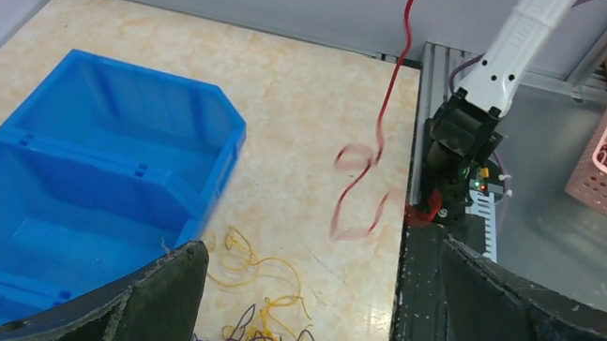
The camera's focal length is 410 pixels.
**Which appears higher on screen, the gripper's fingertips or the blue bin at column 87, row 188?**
the blue bin at column 87, row 188

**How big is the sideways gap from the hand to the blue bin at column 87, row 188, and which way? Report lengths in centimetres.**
left 28.3 cm

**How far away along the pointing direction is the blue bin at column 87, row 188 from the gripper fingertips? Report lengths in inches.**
9.5 in

